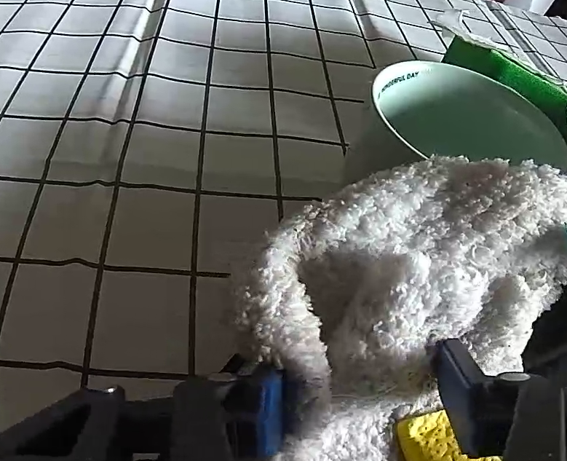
Question: How far does the mint bowl @ <462, 123> lie from the point of view of this shot? [mm] A rough figure will do.
Answer: That's 236 millimetres.

Question: For my depth test, please say which of the white fluffy cloth @ <410, 246> and the checked tablecloth @ <11, 100> is the farther object.
Answer: The farther one is the checked tablecloth.

Question: Estimate the distance from the camera to the spot at pixel <108, 373>. [mm] A rough figure will do.
Answer: I'd say 182 millimetres.

